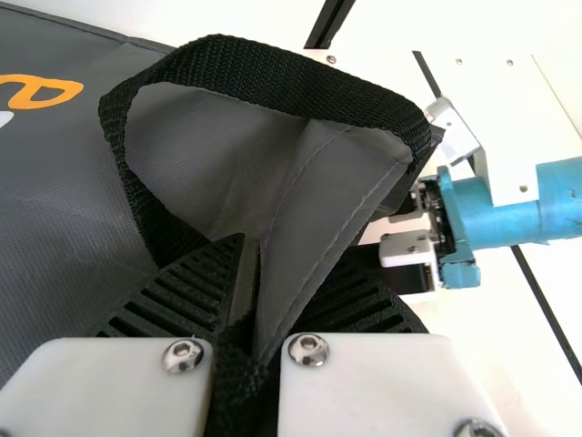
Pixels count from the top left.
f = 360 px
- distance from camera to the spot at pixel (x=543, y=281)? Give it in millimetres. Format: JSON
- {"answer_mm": 472}
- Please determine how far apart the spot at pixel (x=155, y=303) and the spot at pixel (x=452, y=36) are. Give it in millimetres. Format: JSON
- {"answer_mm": 630}
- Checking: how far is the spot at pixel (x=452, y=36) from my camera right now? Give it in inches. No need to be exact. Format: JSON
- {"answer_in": 22}
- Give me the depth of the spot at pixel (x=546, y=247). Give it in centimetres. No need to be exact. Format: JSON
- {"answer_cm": 50}
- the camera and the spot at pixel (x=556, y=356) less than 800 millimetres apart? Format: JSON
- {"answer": true}
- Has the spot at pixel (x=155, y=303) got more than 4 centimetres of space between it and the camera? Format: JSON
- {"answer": true}
